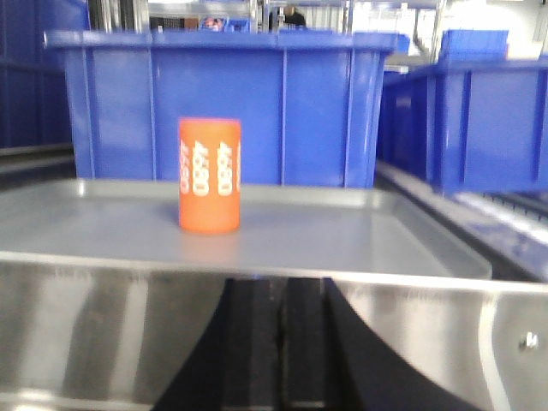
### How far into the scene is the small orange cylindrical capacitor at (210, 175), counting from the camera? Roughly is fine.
301 mm.

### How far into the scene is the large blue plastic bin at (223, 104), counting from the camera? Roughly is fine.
440 mm.

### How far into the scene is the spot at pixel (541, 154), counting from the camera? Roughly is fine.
542 mm.

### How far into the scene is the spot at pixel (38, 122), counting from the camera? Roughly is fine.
808 mm.

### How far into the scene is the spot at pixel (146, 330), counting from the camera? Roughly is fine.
192 mm.

